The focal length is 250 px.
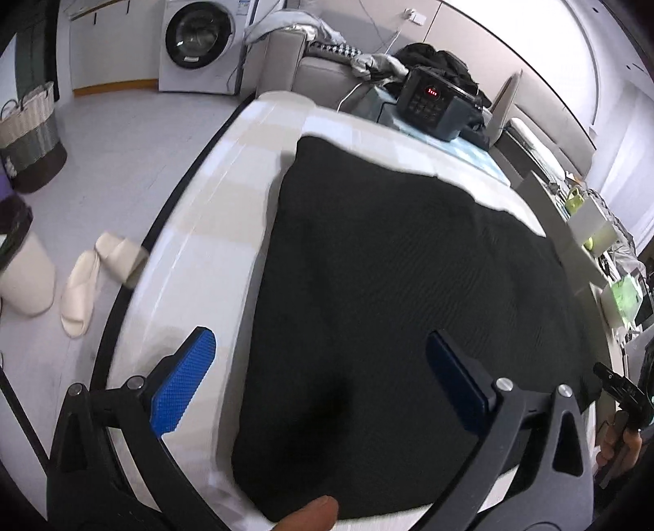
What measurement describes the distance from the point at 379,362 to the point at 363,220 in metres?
0.141

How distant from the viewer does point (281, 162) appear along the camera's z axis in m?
0.283

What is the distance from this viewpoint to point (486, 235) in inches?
12.99

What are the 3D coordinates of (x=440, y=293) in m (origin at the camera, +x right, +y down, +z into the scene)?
(0.112, 0.028, 0.231)

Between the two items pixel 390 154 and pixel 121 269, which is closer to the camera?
pixel 390 154

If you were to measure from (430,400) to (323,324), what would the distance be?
0.349ft

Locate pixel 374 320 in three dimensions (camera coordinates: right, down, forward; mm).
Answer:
(38, 43, 194)

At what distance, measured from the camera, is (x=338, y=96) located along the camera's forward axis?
4.421ft

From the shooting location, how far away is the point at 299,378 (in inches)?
5.96

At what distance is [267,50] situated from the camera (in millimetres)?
1104

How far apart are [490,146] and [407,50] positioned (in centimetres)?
145.5

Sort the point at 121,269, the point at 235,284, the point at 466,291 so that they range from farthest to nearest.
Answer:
1. the point at 121,269
2. the point at 466,291
3. the point at 235,284

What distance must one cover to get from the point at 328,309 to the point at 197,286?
0.100 m

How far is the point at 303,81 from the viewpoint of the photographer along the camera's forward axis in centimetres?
129.3

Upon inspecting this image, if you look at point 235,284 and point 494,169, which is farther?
point 494,169

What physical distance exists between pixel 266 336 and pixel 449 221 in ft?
0.897

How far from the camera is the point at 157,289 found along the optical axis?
0.515 feet

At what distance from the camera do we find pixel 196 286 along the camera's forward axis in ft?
0.555

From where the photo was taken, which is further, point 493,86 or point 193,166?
point 493,86

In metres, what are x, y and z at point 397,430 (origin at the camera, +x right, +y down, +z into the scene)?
(0.051, 0.117, 0.146)

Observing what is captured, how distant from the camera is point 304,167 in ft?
0.875

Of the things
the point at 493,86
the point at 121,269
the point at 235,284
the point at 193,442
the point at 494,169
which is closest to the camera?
the point at 193,442

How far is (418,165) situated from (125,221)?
112.8 cm
